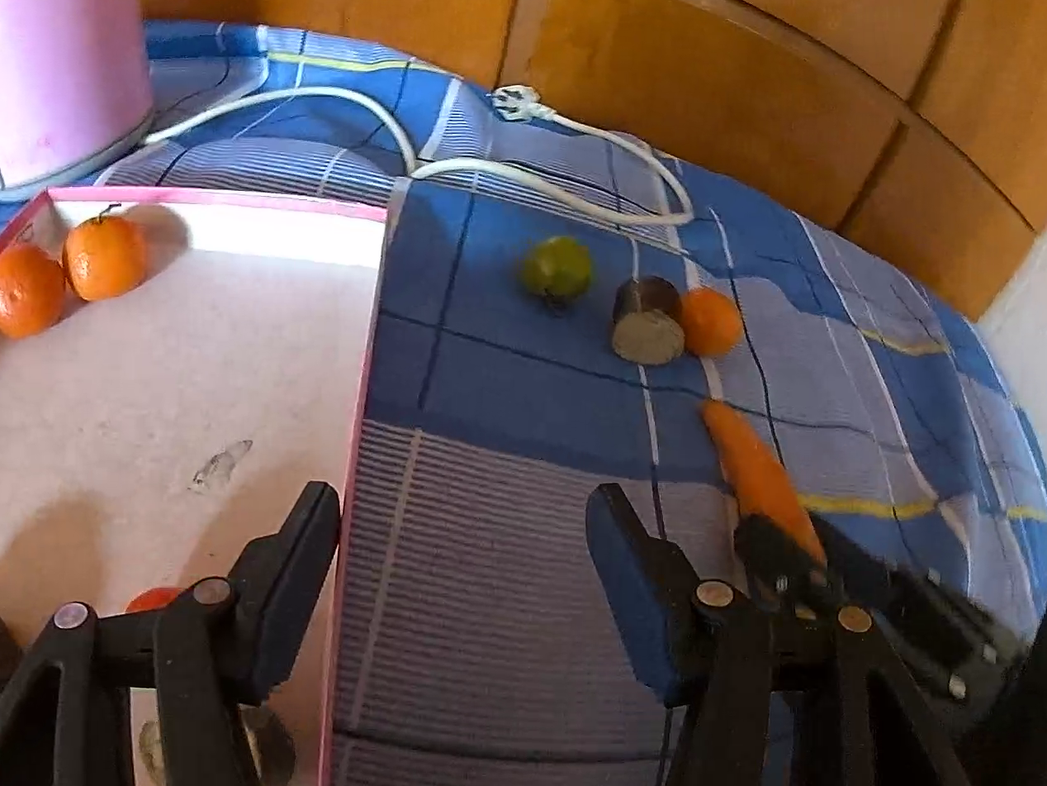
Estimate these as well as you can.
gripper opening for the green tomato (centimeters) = 3.3
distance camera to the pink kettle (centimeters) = 19.6
